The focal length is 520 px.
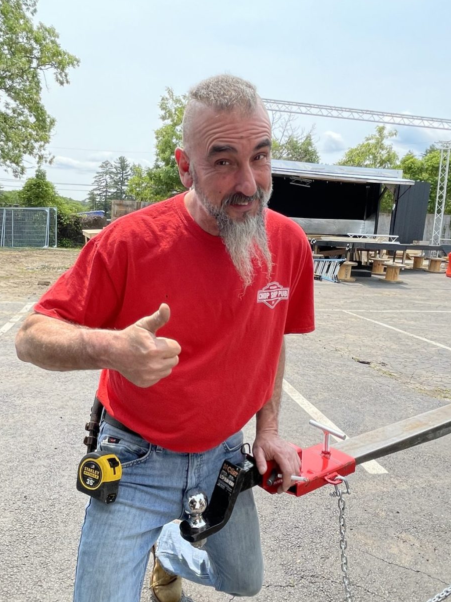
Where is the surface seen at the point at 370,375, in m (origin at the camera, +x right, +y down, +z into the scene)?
(1.77, 0.91, 6.33)

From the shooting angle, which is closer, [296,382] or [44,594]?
[44,594]

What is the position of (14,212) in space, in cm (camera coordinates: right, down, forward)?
(-984, -409, 2439)

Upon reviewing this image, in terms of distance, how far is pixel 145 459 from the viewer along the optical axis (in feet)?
6.17

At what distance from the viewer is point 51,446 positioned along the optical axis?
155 inches

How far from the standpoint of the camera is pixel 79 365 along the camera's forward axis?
1562 millimetres

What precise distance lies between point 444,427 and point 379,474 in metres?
1.23

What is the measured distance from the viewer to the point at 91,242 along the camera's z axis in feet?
6.22

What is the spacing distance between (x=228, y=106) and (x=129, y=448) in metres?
1.28

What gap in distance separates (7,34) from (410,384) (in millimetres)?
25640

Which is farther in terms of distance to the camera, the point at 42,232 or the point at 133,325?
the point at 42,232

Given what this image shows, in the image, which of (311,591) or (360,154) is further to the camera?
(360,154)

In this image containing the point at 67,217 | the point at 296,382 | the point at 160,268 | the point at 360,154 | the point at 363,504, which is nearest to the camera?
the point at 160,268

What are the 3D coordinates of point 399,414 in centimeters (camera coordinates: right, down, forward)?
(168, 110, 500)

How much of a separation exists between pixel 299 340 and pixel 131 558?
6436 mm

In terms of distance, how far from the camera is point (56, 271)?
1512 centimetres

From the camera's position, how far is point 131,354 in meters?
1.43

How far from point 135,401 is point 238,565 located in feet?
2.71

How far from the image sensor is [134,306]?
1.85 meters

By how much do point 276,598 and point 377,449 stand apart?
2.96ft

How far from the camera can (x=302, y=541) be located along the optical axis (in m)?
2.92

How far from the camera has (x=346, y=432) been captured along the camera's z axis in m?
4.52

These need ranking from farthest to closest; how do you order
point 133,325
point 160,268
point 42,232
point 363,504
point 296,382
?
point 42,232 → point 296,382 → point 363,504 → point 160,268 → point 133,325
